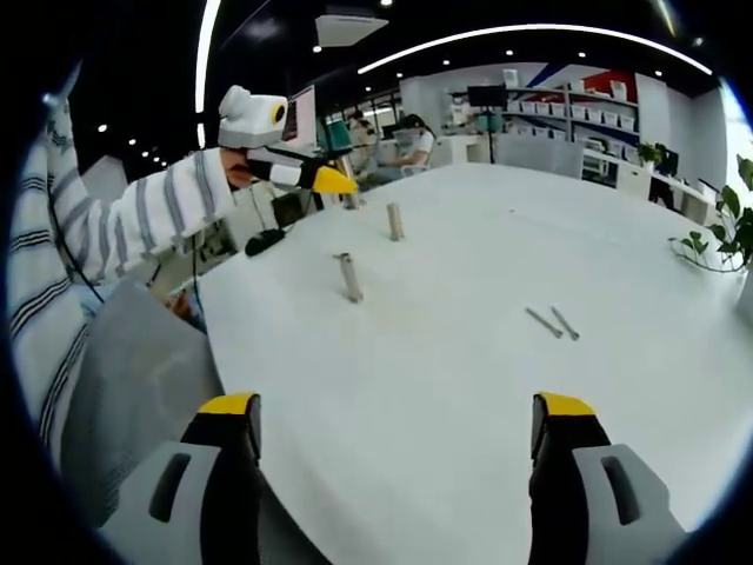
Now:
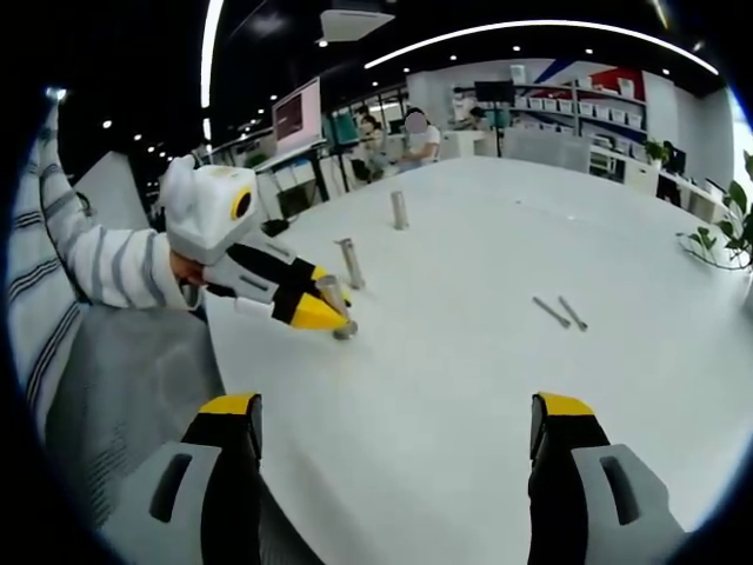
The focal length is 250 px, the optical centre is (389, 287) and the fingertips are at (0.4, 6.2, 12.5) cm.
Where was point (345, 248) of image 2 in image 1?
[343, 263]
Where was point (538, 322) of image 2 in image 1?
[530, 332]
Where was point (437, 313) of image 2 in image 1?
[432, 325]
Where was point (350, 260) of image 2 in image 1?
[348, 274]
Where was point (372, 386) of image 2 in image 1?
[371, 393]
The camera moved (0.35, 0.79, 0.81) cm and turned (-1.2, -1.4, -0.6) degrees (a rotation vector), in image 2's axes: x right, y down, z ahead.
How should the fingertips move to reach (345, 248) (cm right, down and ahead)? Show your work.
Match in image 1: (343, 263)
Lens distortion: small
Corrected for the turn = (343, 263) rotated by (1.2, 1.4, 0.6) degrees = (349, 257)
Parallax in y = 257 - 248 = 9 px, too small to triangulate
Depth by eye ≈ 27.1 cm
Right of the camera = (x - centre x) × depth / focal length = (345 - 389) × 27.1 / 250 = -4.8 cm
Down from the camera = (y - centre y) × depth / focal length = (248 - 287) × 27.1 / 250 = -4.2 cm
Offset = (right, down, depth) - fingertips = (-4.8, -4.2, 27.1) - (0.4, 6.2, 12.5) = (-5.2, -10.4, 14.6) cm
Is that point where the fingertips would close? no
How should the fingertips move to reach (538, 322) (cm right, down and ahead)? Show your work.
Match in image 1: (530, 332)
Lens distortion: too large to triangulate
Depth by eye ≈ 20.7 cm
Right of the camera ≈ 14.3 cm
Down from the camera ≈ 3.4 cm
Offset = (right, down, depth) - fingertips = (14.3, 3.4, 20.7) - (0.4, 6.2, 12.5) = (13.9, -2.8, 8.2) cm
Is that point where the fingertips would close? no
